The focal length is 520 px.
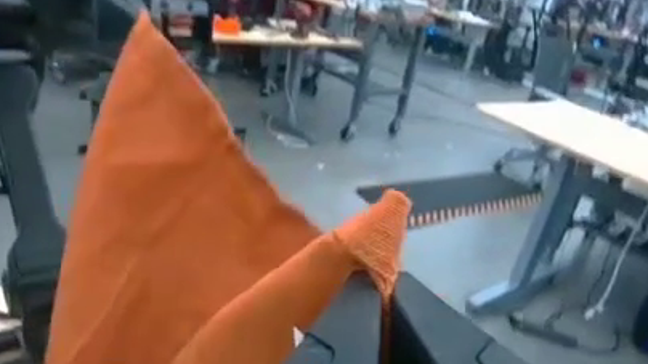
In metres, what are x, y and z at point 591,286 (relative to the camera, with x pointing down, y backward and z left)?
(0.544, -2.655, -1.392)

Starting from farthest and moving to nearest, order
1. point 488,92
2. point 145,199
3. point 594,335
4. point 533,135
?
point 488,92 > point 594,335 > point 533,135 > point 145,199

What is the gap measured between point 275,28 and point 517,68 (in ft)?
8.847

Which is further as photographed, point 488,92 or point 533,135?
point 488,92

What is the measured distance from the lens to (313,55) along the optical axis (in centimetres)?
406.6

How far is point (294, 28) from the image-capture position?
3549 millimetres

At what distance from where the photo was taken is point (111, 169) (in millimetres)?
155

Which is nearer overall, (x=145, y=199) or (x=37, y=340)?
(x=145, y=199)

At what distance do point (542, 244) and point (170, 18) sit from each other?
7.927 feet

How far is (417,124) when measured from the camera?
14.773ft

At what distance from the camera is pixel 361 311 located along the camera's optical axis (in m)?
0.082

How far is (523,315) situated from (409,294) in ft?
8.203

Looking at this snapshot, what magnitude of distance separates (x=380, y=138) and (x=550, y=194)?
1.795 metres

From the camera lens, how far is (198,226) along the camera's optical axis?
0.155 meters

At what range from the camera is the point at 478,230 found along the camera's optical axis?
2.999 meters

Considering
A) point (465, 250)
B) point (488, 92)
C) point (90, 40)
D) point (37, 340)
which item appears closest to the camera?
point (90, 40)

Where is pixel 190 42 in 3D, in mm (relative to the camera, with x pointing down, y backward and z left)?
(-102, -386, 98)

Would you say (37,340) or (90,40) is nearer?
(90,40)

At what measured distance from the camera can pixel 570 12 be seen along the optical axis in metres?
4.532

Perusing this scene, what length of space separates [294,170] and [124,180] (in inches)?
120.94

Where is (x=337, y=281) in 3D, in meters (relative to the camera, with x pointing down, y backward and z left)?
(0.021, -0.108, -0.003)

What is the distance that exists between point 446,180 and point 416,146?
55.4cm

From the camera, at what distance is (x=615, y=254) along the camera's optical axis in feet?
8.709
